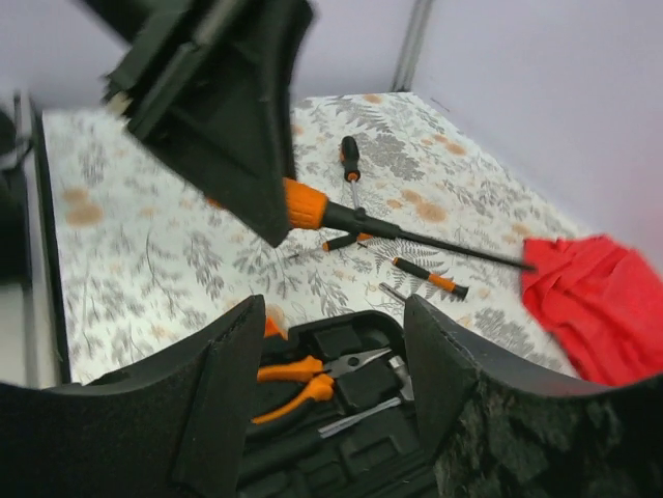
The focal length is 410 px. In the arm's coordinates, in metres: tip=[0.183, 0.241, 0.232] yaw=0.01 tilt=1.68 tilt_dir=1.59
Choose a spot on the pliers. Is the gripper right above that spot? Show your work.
Pliers: pixel (306, 379)
Spot straight below the gripper: (293, 482)
Error right in the picture ≈ 0.005 m
Error up in the picture ≈ 0.084 m
Picture right, in the arm's axes = (cos(yaw), sin(yaw)) = (cos(0.01), sin(0.01)) = (1.000, 0.010)
Picture up, in the arm's axes = (-sin(yaw), cos(yaw)) = (-0.010, 1.000)
Move = error right × picture right + error up × picture up = 0.005 × (1.000, 0.010) + 0.084 × (-0.010, 1.000) = (0.004, 0.084) m
Goal = tip + move = (0.183, 0.241) + (0.004, 0.084) = (0.187, 0.325) m
Length of the move = √(0.004² + 0.084²) = 0.084 m
Lined up (within 0.02 m)? 0.084 ≥ 0.02, so no
